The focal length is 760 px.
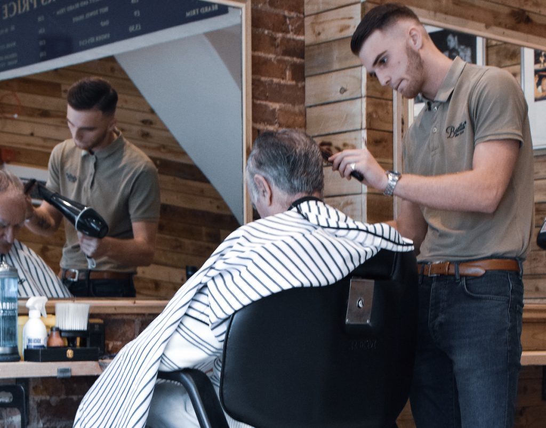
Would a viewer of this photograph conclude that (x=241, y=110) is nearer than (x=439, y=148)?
No

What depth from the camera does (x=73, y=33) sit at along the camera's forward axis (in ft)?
8.98

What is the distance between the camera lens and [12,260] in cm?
257

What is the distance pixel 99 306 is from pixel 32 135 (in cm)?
65

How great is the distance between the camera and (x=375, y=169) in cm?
208

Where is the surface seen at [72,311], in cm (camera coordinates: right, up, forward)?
(-64, -31, 242)

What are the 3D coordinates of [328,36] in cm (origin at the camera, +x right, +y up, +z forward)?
(24, 77, 330)

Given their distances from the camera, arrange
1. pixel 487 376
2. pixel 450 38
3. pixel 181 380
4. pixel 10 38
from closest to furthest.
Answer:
pixel 181 380 → pixel 487 376 → pixel 10 38 → pixel 450 38

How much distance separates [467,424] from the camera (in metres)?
2.04

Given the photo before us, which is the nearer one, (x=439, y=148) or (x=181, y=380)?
(x=181, y=380)

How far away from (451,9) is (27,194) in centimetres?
207

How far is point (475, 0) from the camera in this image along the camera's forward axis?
141 inches

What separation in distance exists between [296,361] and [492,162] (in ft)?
2.64

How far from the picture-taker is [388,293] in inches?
68.1

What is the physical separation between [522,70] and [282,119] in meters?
1.30

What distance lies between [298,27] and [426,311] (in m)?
1.68

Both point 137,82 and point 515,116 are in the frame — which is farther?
point 137,82

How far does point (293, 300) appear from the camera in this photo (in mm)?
1604

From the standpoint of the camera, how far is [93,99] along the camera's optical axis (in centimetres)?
275

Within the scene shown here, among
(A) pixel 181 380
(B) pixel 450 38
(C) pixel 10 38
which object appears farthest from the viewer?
(B) pixel 450 38

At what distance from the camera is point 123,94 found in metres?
2.80

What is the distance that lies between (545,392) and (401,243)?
101 inches

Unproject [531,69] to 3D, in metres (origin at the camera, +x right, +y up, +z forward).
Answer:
(1.27, 0.72, 3.75)
